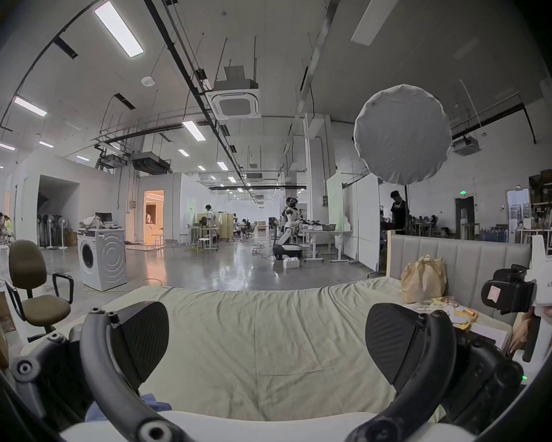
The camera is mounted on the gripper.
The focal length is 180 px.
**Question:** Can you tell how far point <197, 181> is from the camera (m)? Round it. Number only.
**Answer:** 7.4

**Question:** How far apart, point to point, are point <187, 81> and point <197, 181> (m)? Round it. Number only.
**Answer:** 5.3

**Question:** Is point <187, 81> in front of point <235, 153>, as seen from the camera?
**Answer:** Yes

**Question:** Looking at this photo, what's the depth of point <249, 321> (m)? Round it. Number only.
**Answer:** 0.8

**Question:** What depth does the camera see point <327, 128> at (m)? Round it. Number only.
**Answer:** 6.2

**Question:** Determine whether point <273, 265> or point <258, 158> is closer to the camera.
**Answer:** point <273, 265>

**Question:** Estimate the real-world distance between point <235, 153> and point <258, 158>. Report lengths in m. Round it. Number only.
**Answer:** 1.1

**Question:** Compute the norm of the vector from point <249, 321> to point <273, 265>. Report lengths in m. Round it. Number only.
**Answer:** 3.2

